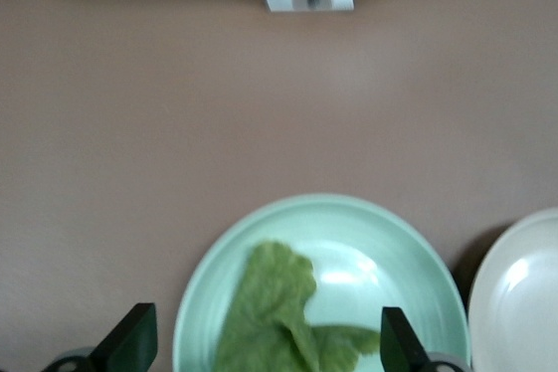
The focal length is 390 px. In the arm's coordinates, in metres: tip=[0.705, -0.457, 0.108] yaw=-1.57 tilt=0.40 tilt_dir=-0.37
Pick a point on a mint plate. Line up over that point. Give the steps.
Mint plate: pixel (390, 255)
Where the gripper would land: (257, 313)
Error right in the image ~ 0.095 m
Error up in the image ~ 0.038 m
Image right, in the arm's axes = (cos(yaw), sin(yaw)) = (cos(-1.57), sin(-1.57)) = (0.001, -1.000)
Image up, in the arm's axes = (-sin(yaw), cos(yaw)) = (1.000, 0.001)
Move = error right * image right + error up * image up = 0.095 * (0.001, -1.000) + 0.038 * (1.000, 0.001) = (0.038, -0.095) m
New position = tip + move = (0.705, -0.457) + (0.038, -0.095) = (0.743, -0.552) m
Length of the move = sqrt(0.038**2 + (-0.095)**2) = 0.102 m
Lined up before moving (within 0.02 m)? 0.102 >= 0.02, so no
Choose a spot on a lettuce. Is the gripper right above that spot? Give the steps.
Lettuce: pixel (271, 344)
Where the gripper would land: (257, 313)
Error right in the image ~ 0.009 m
Error up in the image ~ -0.020 m
Image right, in the arm's axes = (cos(yaw), sin(yaw)) = (cos(-1.57), sin(-1.57)) = (0.001, -1.000)
Image up, in the arm's axes = (-sin(yaw), cos(yaw)) = (1.000, 0.001)
Move = error right * image right + error up * image up = 0.009 * (0.001, -1.000) + (-0.020) * (1.000, 0.001) = (-0.020, -0.009) m
New position = tip + move = (0.705, -0.457) + (-0.020, -0.009) = (0.685, -0.466) m
Length of the move = sqrt((-0.020)**2 + (-0.009)**2) = 0.022 m
Lined up (within 0.02 m)? 0.022 >= 0.02, so no
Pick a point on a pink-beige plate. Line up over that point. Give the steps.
Pink-beige plate: pixel (549, 304)
Where the gripper would land: (257, 313)
Error right in the image ~ 0.225 m
Error up in the image ~ 0.000 m
Image right, in the arm's axes = (cos(yaw), sin(yaw)) = (cos(-1.57), sin(-1.57)) = (0.001, -1.000)
Image up, in the arm's axes = (-sin(yaw), cos(yaw)) = (1.000, 0.001)
Move = error right * image right + error up * image up = 0.225 * (0.001, -1.000) + 0.000 * (1.000, 0.001) = (0.000, -0.225) m
New position = tip + move = (0.705, -0.457) + (0.000, -0.225) = (0.705, -0.682) m
Length of the move = sqrt(0.000**2 + (-0.225)**2) = 0.225 m
Lined up before moving (within 0.02 m)? 0.225 >= 0.02, so no
